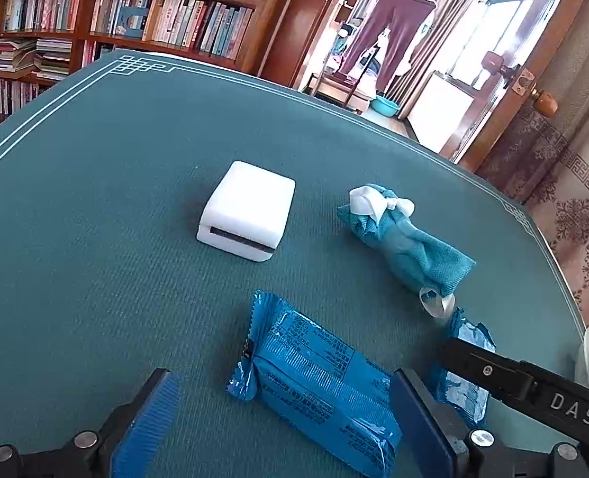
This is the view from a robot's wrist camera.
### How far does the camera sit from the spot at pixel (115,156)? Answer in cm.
21.6cm.

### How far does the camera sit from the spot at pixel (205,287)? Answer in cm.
16.9cm.

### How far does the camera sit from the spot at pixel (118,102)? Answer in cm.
27.3cm.

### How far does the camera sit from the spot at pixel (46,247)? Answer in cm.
14.6cm.

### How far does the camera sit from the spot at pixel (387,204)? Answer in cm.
21.9cm.

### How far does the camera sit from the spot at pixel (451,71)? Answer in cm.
330.0cm.

